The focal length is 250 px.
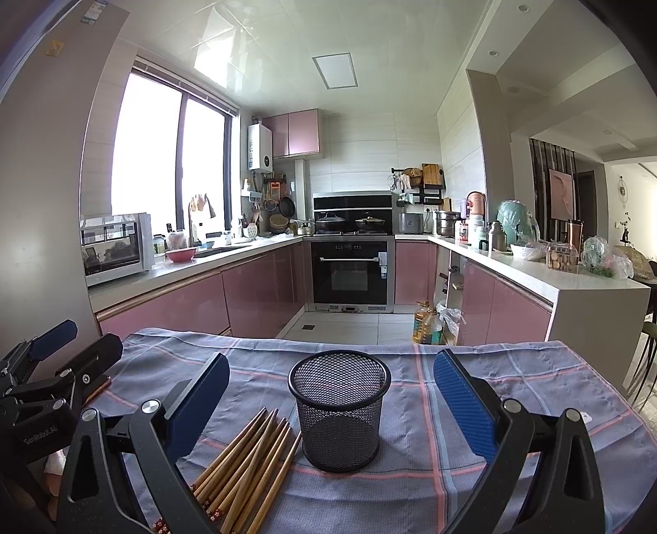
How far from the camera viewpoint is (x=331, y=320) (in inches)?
96.04

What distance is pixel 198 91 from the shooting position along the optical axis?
4.781ft

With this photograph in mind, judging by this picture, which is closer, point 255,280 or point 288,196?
point 255,280

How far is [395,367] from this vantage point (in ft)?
1.193

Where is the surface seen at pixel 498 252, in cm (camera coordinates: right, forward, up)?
(81.2, 101.3, 15.3)

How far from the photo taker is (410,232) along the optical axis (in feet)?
7.890

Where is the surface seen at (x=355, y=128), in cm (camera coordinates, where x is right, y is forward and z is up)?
(30.6, 261.3, 187.4)

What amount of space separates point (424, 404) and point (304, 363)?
0.546 feet

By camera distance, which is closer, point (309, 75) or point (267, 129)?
point (309, 75)

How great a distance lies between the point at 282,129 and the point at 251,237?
1.379 m

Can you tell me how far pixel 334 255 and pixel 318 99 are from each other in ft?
5.651

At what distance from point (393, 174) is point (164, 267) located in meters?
2.568

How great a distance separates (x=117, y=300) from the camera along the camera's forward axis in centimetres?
58.9

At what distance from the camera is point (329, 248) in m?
2.474

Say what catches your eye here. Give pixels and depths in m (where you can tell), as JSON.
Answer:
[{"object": "tiled kitchen floor", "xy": [341, 327], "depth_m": 2.293}, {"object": "chopsticks", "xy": [251, 464], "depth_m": 0.193}, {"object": "oven", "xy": [349, 273], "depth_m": 2.506}, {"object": "mesh cup", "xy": [339, 407]}]

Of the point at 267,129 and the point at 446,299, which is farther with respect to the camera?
the point at 267,129

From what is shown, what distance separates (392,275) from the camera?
241.2 cm

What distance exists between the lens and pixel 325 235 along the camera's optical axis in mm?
2452
